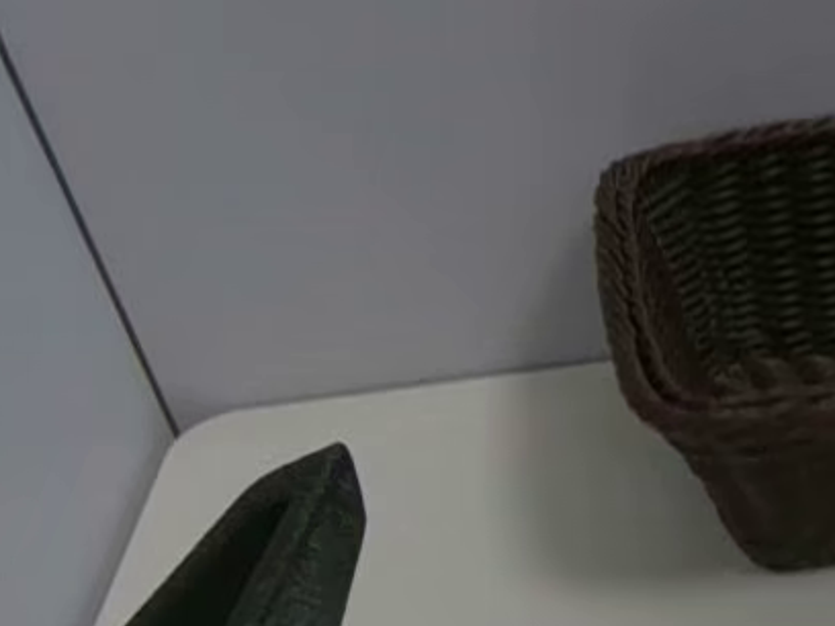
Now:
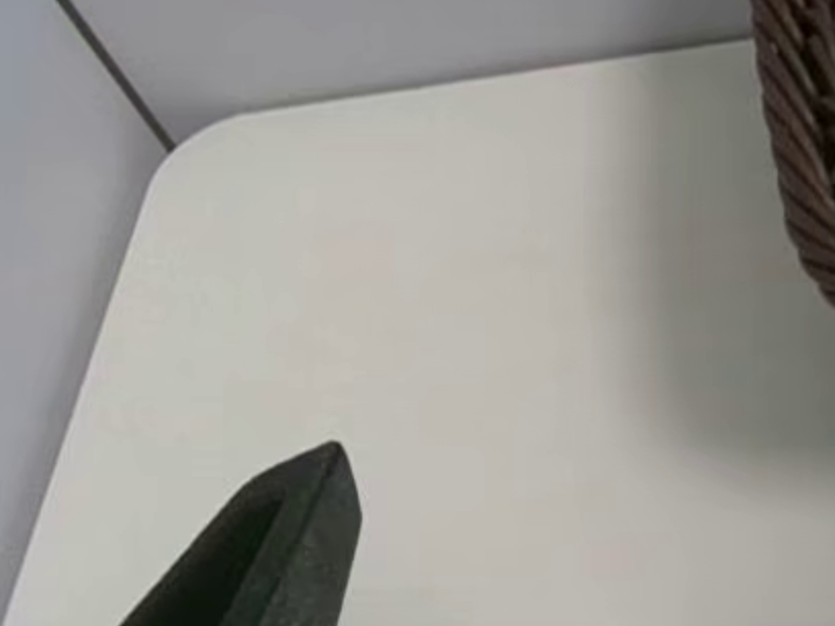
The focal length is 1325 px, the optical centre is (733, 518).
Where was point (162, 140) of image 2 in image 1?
[173, 429]
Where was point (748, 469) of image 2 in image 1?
[593, 590]
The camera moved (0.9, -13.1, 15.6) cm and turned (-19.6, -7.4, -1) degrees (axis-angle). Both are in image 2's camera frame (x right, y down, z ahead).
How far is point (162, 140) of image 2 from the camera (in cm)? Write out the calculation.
Same point in image 1: (173, 429)
Lens distortion: small
With the camera's turn undone = (173, 429) rotated by (19.6, 7.4, 1) degrees = (334, -50)
Disparity in y = -50 − 140 = -190 px
Pixels from centre = -50 − 518 = -568 px
Depth = (focal length × move down − pixels from centre × move ahead) / disparity = (1325 × (-13.1) − (-568) × 15.6) / (-190) = (-17357.5 − (-8860.8)) / (-190) = -8496.7 / (-190) = 44.7 cm
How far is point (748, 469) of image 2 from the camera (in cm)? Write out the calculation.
Same point in image 1: (593, 590)
Lens distortion: small
With the camera's turn undone = (593, 590) rotated by (19.6, 7.4, 1) degrees = (767, 125)
Disparity in y = 125 − 469 = -344 px
Pixels from centre = 125 − 518 = -393 px
Depth = (focal length × move down − pixels from centre × move ahead) / disparity = (1325 × (-13.1) − (-393) × 15.6) / (-344) = (-17357.5 − (-6130.8)) / (-344) = -11226.7 / (-344) = 32.6 cm
